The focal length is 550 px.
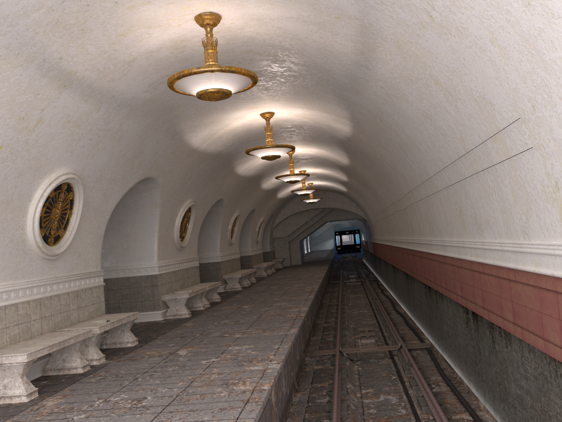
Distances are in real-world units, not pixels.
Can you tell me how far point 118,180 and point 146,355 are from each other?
2.96 m

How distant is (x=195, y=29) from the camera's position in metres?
6.45

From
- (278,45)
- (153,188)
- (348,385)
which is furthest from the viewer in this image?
(153,188)

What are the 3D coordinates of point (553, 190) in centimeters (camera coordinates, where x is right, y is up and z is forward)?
(198, 15, 393)

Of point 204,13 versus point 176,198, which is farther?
point 176,198

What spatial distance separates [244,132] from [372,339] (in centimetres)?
541

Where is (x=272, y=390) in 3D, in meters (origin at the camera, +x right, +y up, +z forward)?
(-0.08, -1.82, 5.59)

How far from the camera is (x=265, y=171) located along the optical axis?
709 inches

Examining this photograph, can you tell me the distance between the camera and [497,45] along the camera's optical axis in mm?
3753

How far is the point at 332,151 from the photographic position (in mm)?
14922

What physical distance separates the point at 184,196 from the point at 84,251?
4536 mm

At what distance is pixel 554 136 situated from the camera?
11.9 feet

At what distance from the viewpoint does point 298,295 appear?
14.2 meters

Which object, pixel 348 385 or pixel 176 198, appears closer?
pixel 348 385

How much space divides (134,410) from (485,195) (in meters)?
4.07

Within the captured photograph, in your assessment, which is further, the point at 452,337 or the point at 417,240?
the point at 417,240

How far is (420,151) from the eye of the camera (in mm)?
7932

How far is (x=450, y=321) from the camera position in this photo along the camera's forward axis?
9.36 m

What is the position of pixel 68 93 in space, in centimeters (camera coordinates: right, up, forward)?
(-247, 136, 640)

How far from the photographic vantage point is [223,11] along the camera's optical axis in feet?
19.8

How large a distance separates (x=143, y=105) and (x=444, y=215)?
15.6 ft

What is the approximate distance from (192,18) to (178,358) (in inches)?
170

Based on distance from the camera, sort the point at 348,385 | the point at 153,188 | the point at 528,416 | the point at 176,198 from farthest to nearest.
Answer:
the point at 176,198 > the point at 153,188 > the point at 348,385 > the point at 528,416
